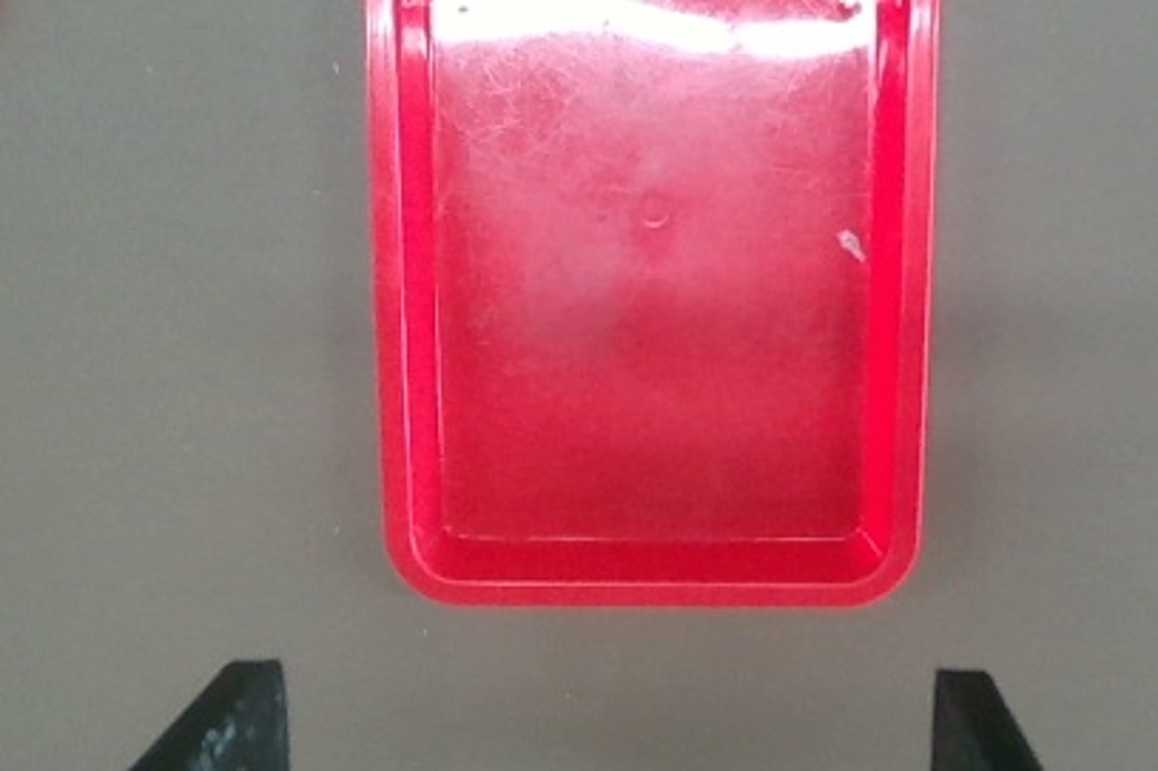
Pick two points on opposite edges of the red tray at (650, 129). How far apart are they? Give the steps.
Actual size ≈ 26.4 cm
Opposite edges: (376, 260), (928, 260)
Size in the image = 928 - 376 = 552 px
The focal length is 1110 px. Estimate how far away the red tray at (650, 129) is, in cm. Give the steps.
Distance from the camera = focal length × actual size / size in the image = 1110 × 26.4 / 552 = 53.1 cm
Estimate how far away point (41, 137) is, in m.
0.547
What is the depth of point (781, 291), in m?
0.552
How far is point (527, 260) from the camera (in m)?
0.551
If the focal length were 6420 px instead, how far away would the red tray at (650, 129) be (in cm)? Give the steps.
Distance from the camera = focal length × actual size / size in the image = 6420 × 26.4 / 552 = 307.0 cm
